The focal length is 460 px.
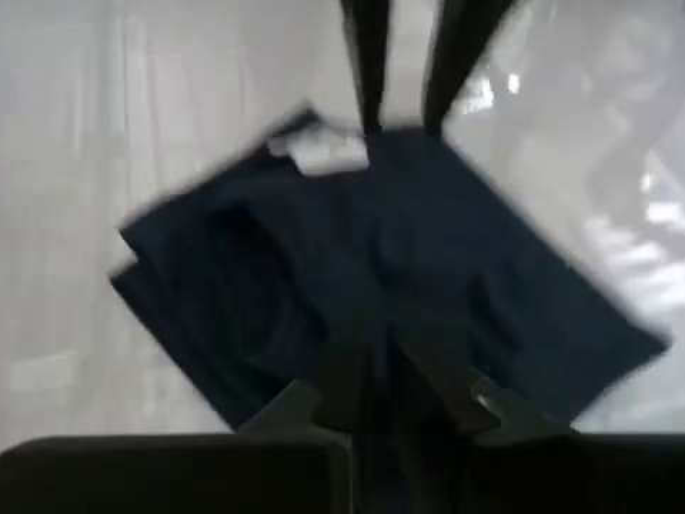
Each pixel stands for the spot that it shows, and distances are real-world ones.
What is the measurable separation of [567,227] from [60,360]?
273 millimetres

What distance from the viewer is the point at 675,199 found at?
1.005 feet

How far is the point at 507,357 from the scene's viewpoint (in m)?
0.215

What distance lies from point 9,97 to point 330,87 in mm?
198

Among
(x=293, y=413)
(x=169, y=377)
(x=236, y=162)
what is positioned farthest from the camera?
(x=236, y=162)

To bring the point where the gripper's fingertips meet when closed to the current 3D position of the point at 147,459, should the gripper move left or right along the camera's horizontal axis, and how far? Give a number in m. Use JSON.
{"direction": "left", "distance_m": 0.023}

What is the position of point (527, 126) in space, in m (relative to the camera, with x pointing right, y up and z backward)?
(0.129, 0.091, -0.325)

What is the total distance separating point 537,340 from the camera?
0.732ft

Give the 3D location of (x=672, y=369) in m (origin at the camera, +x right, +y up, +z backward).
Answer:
(0.165, -0.056, -0.230)

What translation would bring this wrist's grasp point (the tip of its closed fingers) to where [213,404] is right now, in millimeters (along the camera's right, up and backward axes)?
(-61, -40, -77)

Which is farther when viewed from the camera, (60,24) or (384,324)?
(60,24)

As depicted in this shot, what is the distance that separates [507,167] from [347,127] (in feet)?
0.344

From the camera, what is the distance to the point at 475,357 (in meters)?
0.213

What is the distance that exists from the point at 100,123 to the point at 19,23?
4.70 inches

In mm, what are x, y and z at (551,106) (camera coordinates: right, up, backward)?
(154, 111, -342)

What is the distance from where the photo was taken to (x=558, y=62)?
1.240ft

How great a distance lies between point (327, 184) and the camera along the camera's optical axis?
25.7 cm

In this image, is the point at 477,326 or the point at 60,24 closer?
the point at 477,326

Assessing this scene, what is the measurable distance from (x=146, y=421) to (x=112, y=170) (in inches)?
5.56

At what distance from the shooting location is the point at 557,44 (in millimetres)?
394

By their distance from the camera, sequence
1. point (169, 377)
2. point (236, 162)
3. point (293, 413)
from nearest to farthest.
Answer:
point (293, 413) → point (169, 377) → point (236, 162)

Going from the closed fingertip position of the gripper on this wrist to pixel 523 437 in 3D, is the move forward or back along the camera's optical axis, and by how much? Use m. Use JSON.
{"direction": "back", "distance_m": 0.054}

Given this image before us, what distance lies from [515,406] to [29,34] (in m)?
0.376

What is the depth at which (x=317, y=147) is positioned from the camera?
27.6 cm

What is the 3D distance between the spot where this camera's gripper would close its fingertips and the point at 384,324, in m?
0.105

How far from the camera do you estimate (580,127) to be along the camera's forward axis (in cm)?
33.3

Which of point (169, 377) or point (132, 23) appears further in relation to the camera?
point (132, 23)
